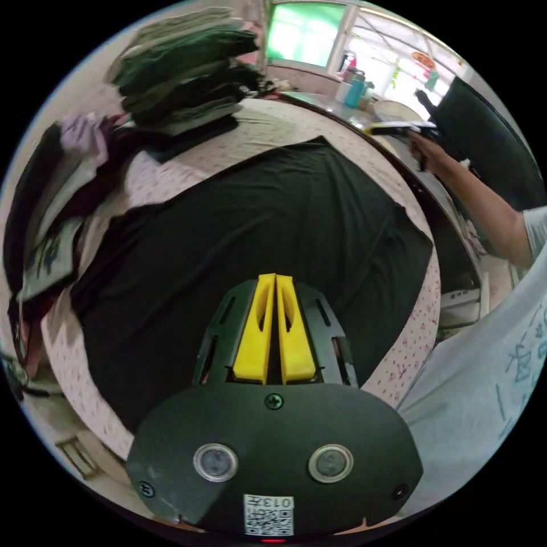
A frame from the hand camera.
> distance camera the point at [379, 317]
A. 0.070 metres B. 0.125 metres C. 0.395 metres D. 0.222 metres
D
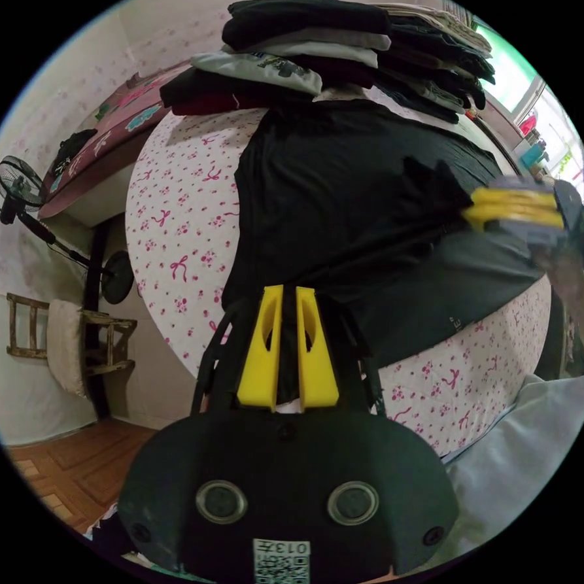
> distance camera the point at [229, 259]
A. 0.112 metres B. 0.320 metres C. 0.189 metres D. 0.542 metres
C
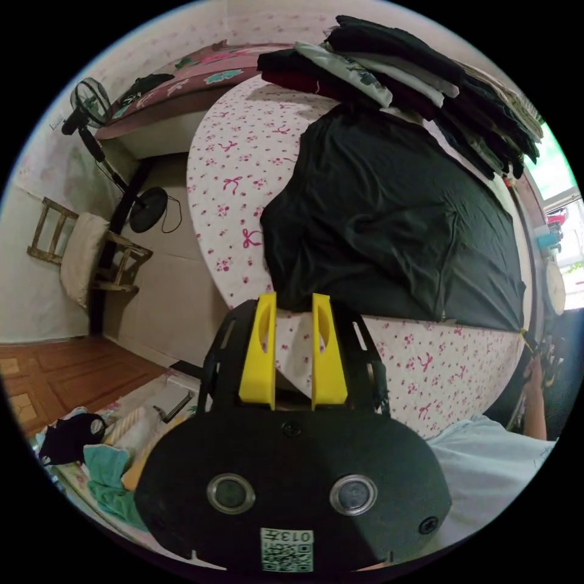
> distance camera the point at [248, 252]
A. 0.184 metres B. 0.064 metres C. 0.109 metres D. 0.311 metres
A
